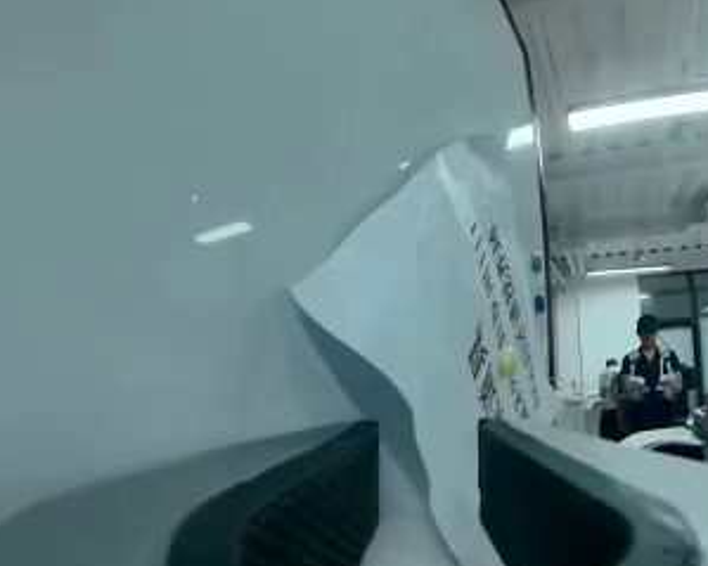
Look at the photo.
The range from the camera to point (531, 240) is 12.3in.
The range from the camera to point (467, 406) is 6.3in.
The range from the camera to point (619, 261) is 127.9in.
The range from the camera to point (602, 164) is 86.5in.
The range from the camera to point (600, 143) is 82.2in.
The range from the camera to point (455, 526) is 5.4in.
